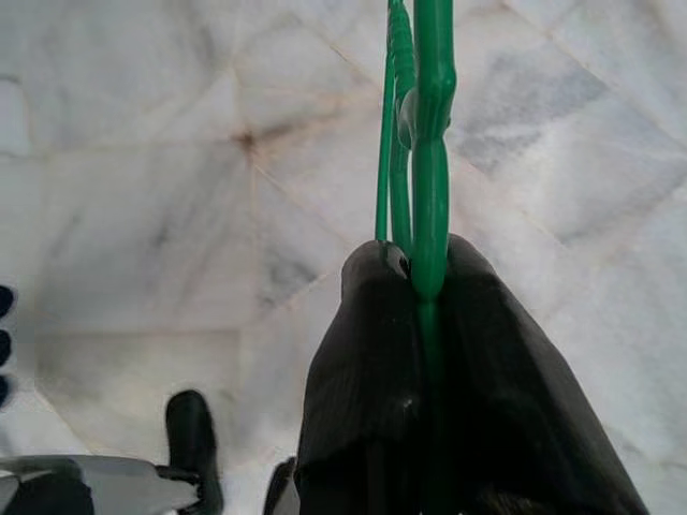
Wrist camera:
For pixel (620, 238) and pixel (114, 16), whose distance to the camera is larger? Tell me briefly.
Answer:
My answer is pixel (114, 16).
Is pixel (181, 314) farther from the camera than pixel (22, 81)? Reply YES or NO.
Answer:
NO
Does pixel (40, 164) appear deeper in the image than pixel (552, 162)? Reply YES or NO.
Answer:
YES
how far away is pixel (552, 162) from pixel (181, 314)
Report lengths in centimeters. Tell me briefly.
Answer:
Around 63.6 centimeters.
Now find how far pixel (114, 16) is from pixel (40, 164). Report lengths in centimeters. Tell me briefly.
Answer:
Straight line: 31.9 centimeters.
